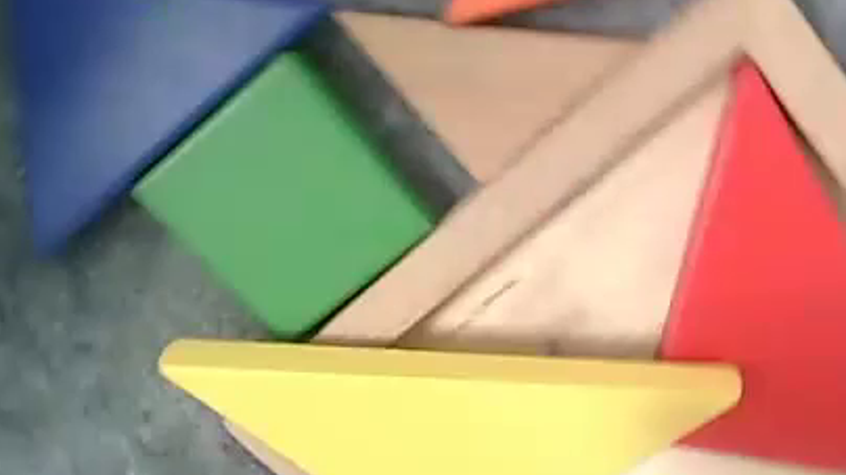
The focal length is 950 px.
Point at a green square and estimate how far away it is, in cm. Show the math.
Location: (287, 191)
Edges: (212, 118), (363, 286)
Apparent size = sqrt((363 - 212)^2 + (286 - 118)^2) = 226 px
Real size ≈ 3.7 cm
Distance = focal length * real size / apparent size = 950 * 3.7 / 226 = 15.6 cm
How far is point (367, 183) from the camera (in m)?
0.164
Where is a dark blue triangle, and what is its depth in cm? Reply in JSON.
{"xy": [112, 55], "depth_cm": 15.7}
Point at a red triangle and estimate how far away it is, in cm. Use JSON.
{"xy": [800, 306], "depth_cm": 17.6}
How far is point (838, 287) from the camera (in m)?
0.174
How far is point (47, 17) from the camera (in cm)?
15.4
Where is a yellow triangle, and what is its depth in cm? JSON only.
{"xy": [453, 419], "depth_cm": 17.4}
